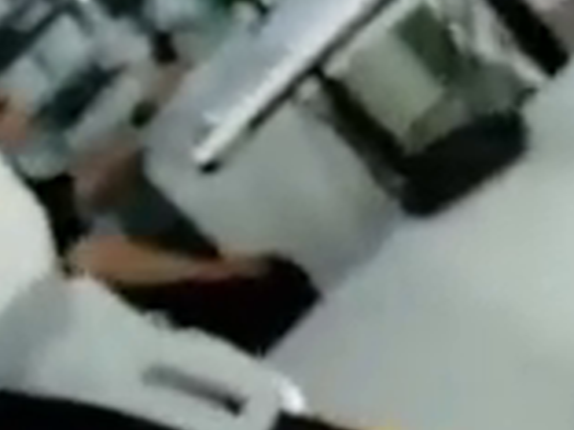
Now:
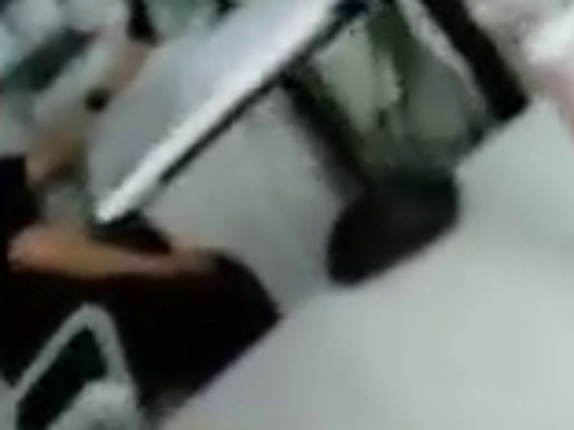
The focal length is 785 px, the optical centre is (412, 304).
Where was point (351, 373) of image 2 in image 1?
[440, 284]
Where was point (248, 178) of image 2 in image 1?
[294, 178]
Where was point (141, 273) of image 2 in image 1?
[197, 279]
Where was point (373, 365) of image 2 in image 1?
[459, 274]
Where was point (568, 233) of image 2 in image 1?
out of view
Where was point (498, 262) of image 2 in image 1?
[567, 173]
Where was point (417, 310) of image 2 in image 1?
[498, 223]
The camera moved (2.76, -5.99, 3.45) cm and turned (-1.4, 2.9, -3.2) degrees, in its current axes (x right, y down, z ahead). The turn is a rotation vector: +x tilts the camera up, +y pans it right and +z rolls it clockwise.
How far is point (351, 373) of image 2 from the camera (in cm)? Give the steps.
In image 1: (440, 284)
Lens distortion: small
Without the rotation = (440, 284) rotated by (1.4, -2.9, 3.2) degrees = (402, 265)
Parallax in y = 265 − 373 = -108 px
Pixels from centre = 265 − 304 = -39 px
Depth = (focal length × move down − pixels from centre × move ahead) ÷ parallax = (785 × (-5.99) − (-39) × 3.45) ÷ (-108) = (-4702.15 − (-134.55)) ÷ (-108) = -4567.6 ÷ (-108) = 42.3 cm
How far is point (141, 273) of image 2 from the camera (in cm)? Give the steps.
In image 1: (197, 279)
Lens distortion: too large to triangulate
Depth ≈ 152.5 cm
